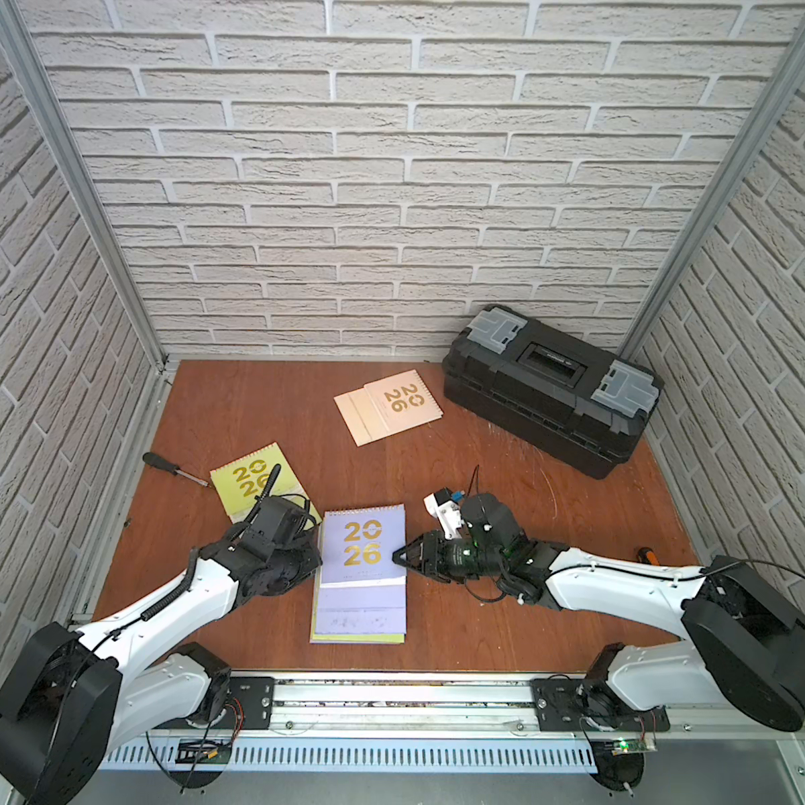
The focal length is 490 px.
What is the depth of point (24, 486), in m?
0.785
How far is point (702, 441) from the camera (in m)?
0.976
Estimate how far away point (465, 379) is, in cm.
104.7
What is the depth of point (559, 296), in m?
1.134
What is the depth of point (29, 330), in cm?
78.9
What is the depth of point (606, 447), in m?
0.929
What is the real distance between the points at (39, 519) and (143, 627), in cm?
48.1
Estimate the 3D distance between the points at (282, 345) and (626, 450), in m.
0.819
